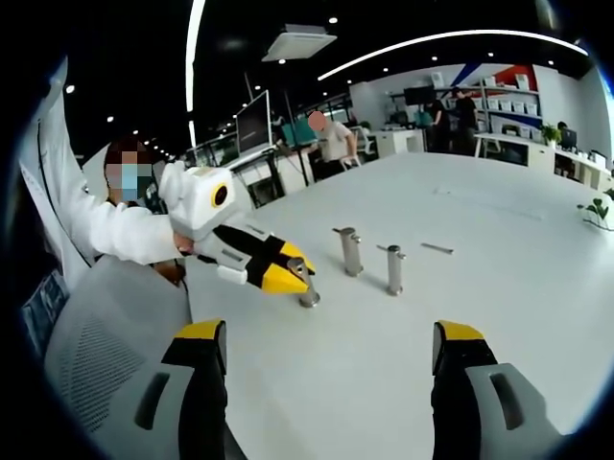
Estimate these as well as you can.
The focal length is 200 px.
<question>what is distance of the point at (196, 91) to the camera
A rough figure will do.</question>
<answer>Roughly 271 centimeters from the viewpoint.</answer>
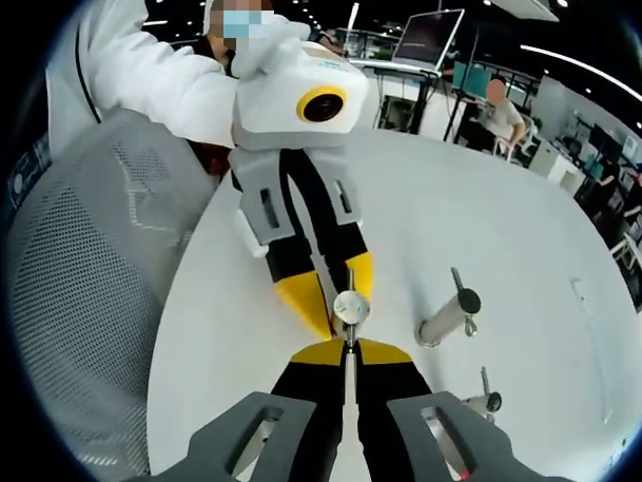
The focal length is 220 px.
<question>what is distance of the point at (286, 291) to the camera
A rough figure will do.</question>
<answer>Roughly 12 centimeters from the viewpoint.</answer>
